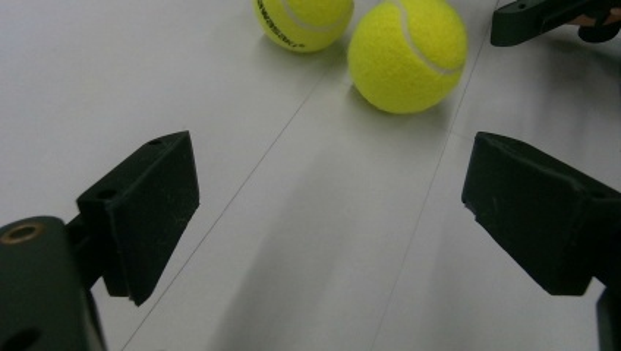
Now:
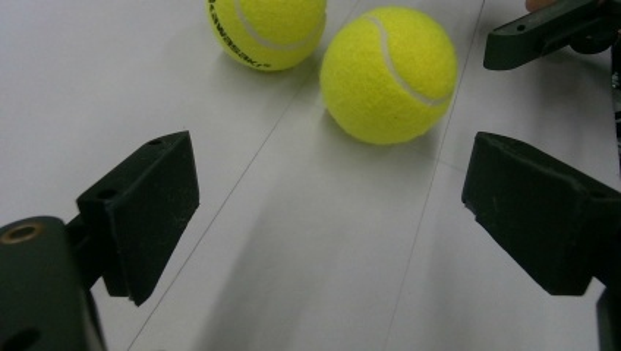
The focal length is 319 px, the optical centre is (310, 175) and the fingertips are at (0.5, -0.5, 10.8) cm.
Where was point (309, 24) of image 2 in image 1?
[340, 8]
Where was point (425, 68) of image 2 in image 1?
[438, 41]
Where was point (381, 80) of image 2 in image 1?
[401, 51]
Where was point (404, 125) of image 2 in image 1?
[420, 91]
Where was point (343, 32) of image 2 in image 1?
[369, 14]
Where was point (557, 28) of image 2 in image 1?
[553, 6]
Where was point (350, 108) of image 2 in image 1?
[373, 77]
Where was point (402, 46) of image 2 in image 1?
[419, 22]
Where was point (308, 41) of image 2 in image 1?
[338, 25]
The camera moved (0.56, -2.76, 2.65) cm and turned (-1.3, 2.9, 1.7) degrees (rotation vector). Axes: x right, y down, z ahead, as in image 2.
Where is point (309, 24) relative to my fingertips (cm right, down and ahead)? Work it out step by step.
Match in image 1: (340, 8)
Lens distortion: small
Corrected for the turn = (340, 8) rotated by (1.3, -2.9, -1.7) degrees = (319, -1)
Disparity in y = -1 - 24 = -25 px
Pixels from centre = -1 - 175 = -176 px
Depth = (focal length * move down - pixels from centre * move ahead) / disparity = (319 * (-2.76) - (-176) * 2.65) / (-25) = (-880.44 - (-466.4)) / (-25) = -414.04 / (-25) = 16.6 cm
Right of the camera ≈ 0.0 cm
Down from the camera ≈ -8.0 cm
From the fingertips = (right, down, depth) - fingertips = (0.0, -8.0, 16.6) - (0.5, -0.5, 10.8) = (-0.5, -7.5, 5.8) cm
Would the fingertips close on that exact spot? no
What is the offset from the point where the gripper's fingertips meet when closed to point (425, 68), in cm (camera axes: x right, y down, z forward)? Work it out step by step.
Match in image 1: (438, 41)
Lens distortion: small
Corrected for the turn = (438, 41) rotated by (1.3, -2.9, -1.7) degrees = (417, 31)
Disparity in y = 31 - 68 = -37 px
Pixels from centre = 31 - 175 = -144 px
Depth = (focal length * move down - pixels from centre * move ahead) / disparity = (319 * (-2.76) - (-144) * 2.65) / (-37) = (-880.44 - (-381.6)) / (-37) = -498.84 / (-37) = 13.5 cm
Right of the camera = (x - centre x) * depth / focal length = (425 - 310) * 13.5 / 319 = 4.9 cm
Down from the camera = (y - centre y) * depth / focal length = (68 - 175) * 13.5 / 319 = -4.5 cm
From the fingertips = (right, down, depth) - fingertips = (4.9, -4.5, 13.5) - (0.5, -0.5, 10.8) = (4.4, -4.0, 2.7) cm
Would the fingertips close on that exact spot? no
